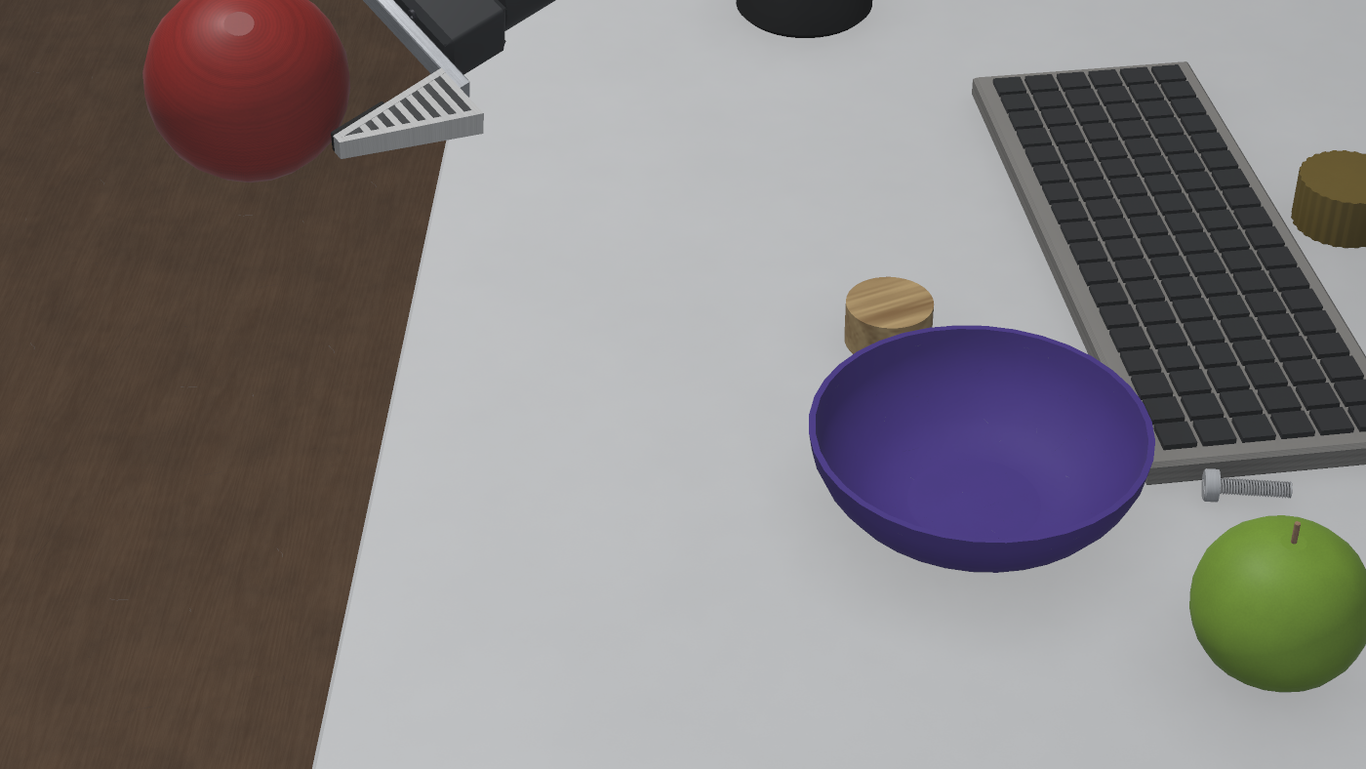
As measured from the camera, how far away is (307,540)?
2.049 meters

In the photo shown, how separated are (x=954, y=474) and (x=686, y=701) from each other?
18.9cm

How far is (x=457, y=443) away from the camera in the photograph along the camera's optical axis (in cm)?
109.4

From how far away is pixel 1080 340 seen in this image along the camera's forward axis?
1154 mm

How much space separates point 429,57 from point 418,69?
1784 mm

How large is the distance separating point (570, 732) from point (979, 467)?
24.7 cm

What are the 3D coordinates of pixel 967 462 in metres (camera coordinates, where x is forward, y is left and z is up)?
(1.073, -0.134, -0.037)

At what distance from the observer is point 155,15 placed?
2820 millimetres

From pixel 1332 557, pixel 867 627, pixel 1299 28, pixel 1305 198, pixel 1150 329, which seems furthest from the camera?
pixel 1299 28

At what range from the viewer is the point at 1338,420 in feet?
3.523

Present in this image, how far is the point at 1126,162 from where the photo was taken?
1.253 metres

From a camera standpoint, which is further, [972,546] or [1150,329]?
[1150,329]

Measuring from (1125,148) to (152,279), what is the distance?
1362 millimetres

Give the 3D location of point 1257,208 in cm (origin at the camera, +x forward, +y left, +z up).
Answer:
(121.6, -30.7, 9.4)

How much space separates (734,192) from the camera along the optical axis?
4.147 feet

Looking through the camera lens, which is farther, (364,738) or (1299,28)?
(1299,28)

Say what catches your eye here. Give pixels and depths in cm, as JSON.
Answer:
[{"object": "bolt", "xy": [1240, 487], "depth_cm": 104.8}, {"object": "bowl", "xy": [981, 446], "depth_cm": 108.0}]

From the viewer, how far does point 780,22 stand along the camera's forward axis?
1392 mm
